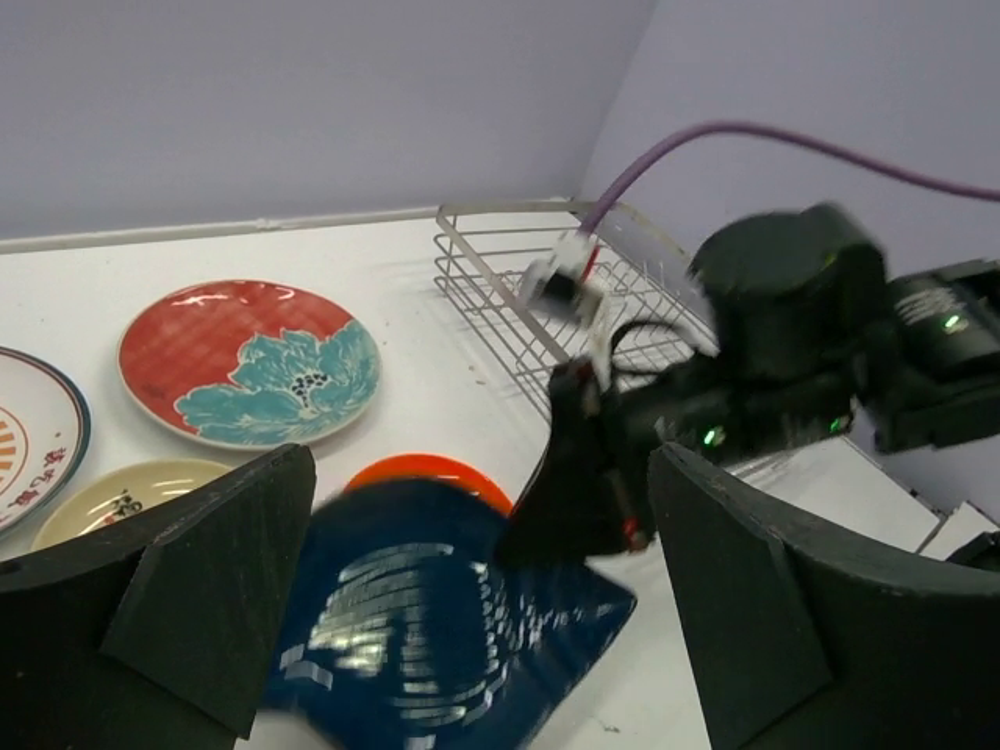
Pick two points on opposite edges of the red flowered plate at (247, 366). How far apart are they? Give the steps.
Real size ~ 21.0 cm
Edges: (119, 364), (378, 364)
Apparent size = 378 - 119 = 259 px
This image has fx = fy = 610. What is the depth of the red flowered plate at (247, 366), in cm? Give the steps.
Distance = focal length * real size / apparent size = 610 * 21.0 / 259 = 49.5 cm
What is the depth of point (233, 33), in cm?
59.9
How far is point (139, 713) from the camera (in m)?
0.081
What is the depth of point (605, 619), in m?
0.331
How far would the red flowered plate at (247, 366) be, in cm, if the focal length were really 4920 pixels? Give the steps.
Distance = focal length * real size / apparent size = 4920 * 21.0 / 259 = 398.9 cm
